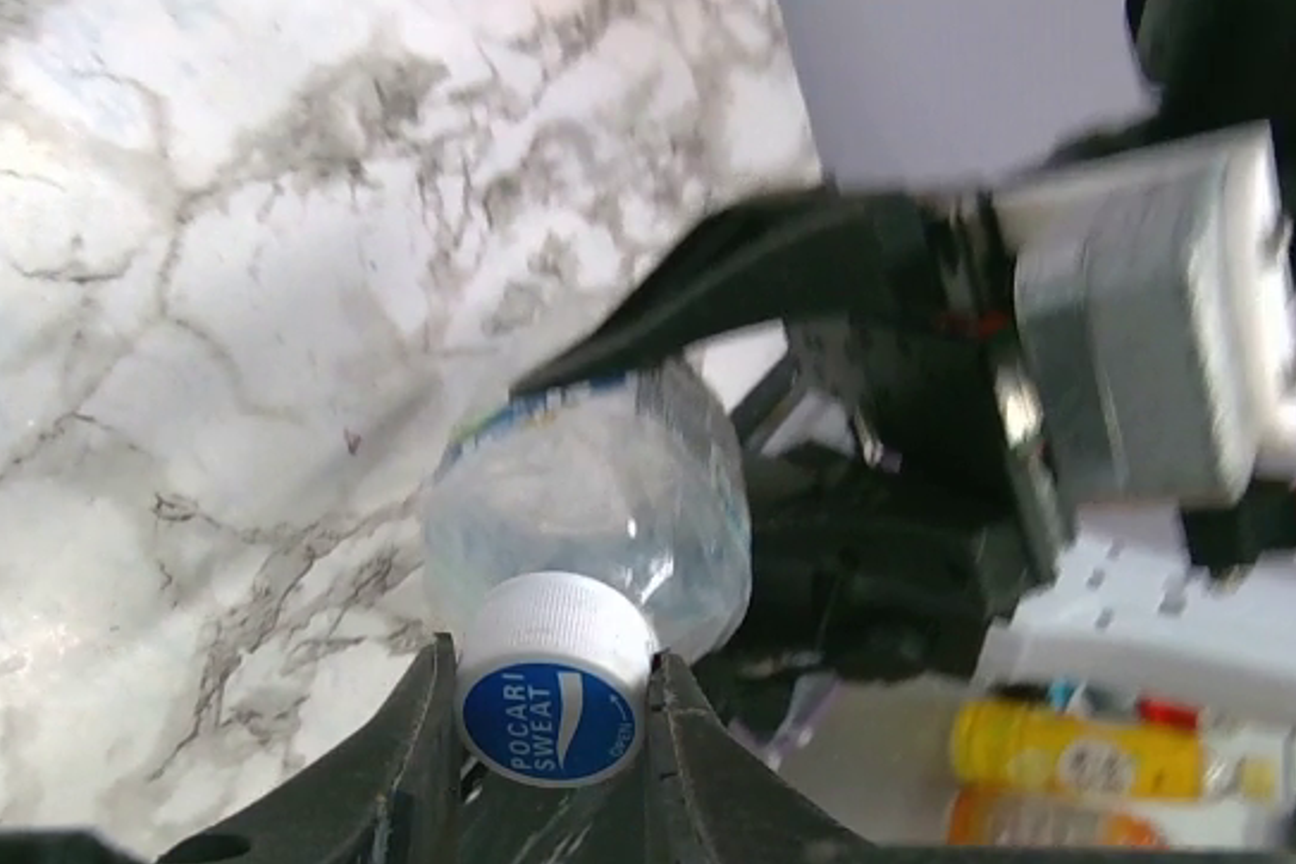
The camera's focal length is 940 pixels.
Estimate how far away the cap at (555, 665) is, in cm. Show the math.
Real size ≈ 3.1 cm
Edges: (535, 783), (571, 573)
Size in pixels = √((571 − 535)² + (783 − 573)²) = 213 px
Distance from the camera = focal length × real size ÷ size in pixels = 940 × 3.1 ÷ 213 = 13.7 cm
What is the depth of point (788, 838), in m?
0.075
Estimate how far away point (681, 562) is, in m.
0.199
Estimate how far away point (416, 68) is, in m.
0.350
